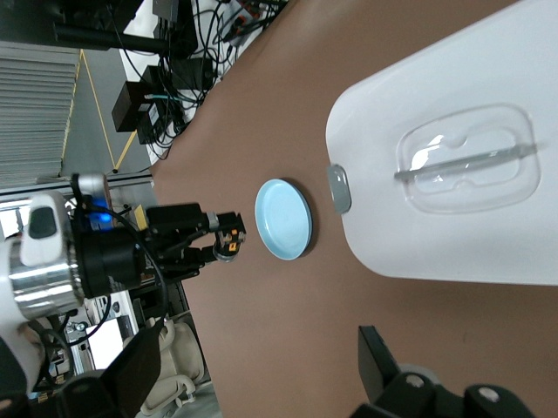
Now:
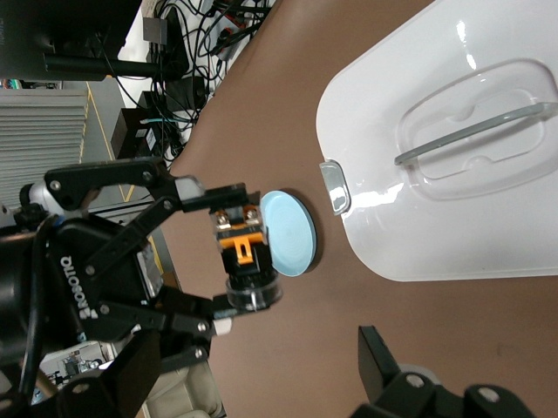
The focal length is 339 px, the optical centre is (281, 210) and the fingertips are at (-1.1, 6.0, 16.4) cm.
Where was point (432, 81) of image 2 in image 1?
[433, 109]
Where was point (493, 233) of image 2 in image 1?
[469, 245]
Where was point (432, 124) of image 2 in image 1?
[429, 146]
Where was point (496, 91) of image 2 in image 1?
[485, 127]
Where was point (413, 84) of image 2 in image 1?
[417, 110]
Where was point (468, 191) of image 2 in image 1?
[453, 207]
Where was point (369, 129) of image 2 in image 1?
[373, 142]
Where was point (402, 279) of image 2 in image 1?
[389, 274]
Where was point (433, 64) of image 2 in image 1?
[436, 95]
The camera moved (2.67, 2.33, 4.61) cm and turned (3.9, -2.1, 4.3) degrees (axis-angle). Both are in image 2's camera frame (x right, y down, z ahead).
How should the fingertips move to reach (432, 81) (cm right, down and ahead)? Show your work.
Same point in image 1: (433, 109)
Lens distortion: small
Without the rotation = (433, 109) rotated by (-3.9, 2.1, -4.3) degrees = (438, 121)
Shift in y = 121 − 81 = 40 px
Pixels from centre = 121 − 210 = -89 px
Depth = (focal length × move down − pixels from centre × move ahead) ÷ shift = (339 × 2.33 − (-89) × 4.61) ÷ 40 = (789.87 − (-410.29)) ÷ 40 = 1200.16 ÷ 40 = 30.0 cm
Right of the camera ≈ 13.5 cm
Down from the camera ≈ -11.6 cm
Offset = (right, down, depth) − fingertips = (13.5, -11.6, 30.0) − (-1.1, 6.0, 16.4) = (14.6, -17.6, 13.6) cm
Between the fingers? no
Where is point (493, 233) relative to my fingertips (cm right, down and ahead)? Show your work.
Same point in image 1: (469, 245)
Lens distortion: small
Without the rotation = (469, 245) rotated by (-3.9, 2.1, -4.3) degrees = (490, 254)
Shift in y = 254 − 233 = 21 px
Pixels from centre = 254 − 210 = 44 px
Depth = (focal length × move down − pixels from centre × move ahead) ÷ shift = (339 × 2.33 − 44 × 4.61) ÷ 21 = (789.87 − 202.84) ÷ 21 = 587.03 ÷ 21 = 28.0 cm
Right of the camera ≈ 17.8 cm
Down from the camera ≈ 2.0 cm
Offset = (right, down, depth) − fingertips = (17.8, 2.0, 28.0) − (-1.1, 6.0, 16.4) = (18.9, -4.0, 11.6) cm
Between the fingers? no
